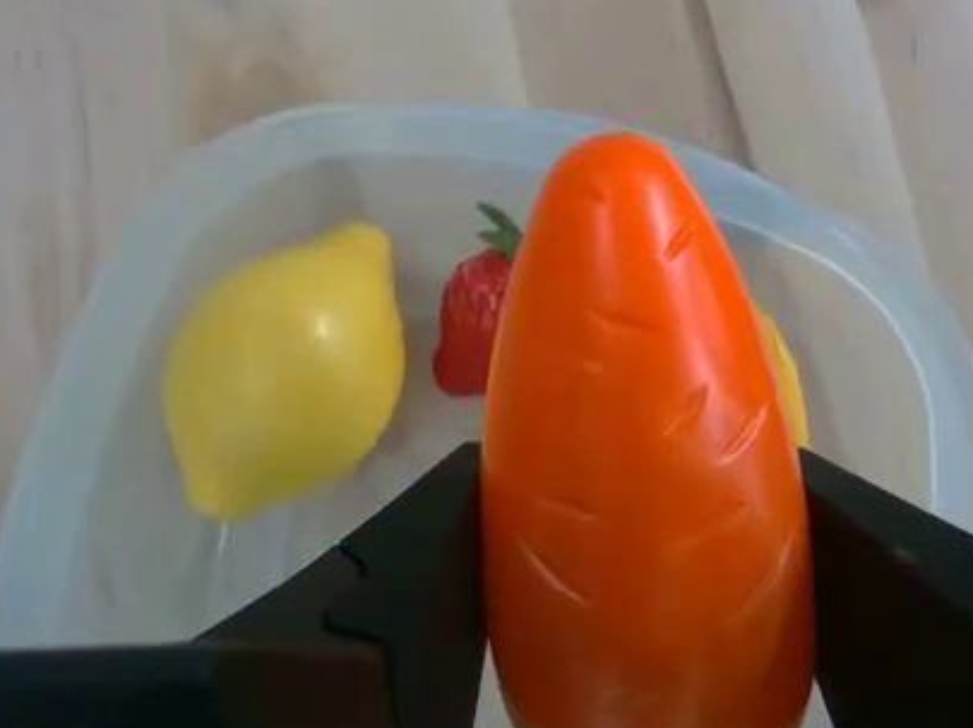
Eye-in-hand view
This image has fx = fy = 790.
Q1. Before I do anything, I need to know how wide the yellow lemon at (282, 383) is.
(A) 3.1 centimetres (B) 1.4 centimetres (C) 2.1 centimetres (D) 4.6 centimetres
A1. D

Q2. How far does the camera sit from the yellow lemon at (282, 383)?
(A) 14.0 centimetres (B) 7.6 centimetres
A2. A

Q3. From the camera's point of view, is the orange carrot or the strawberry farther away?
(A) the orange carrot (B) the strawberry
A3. B

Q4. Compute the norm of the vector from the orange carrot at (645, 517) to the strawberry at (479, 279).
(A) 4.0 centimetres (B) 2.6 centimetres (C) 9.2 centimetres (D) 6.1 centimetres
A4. C

